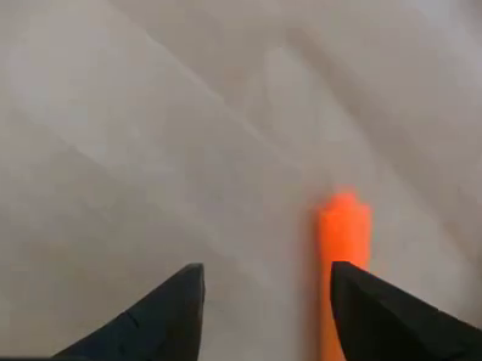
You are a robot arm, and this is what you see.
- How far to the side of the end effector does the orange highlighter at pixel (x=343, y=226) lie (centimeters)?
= right 3.2
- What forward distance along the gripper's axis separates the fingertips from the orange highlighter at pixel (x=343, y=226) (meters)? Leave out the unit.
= 0.037
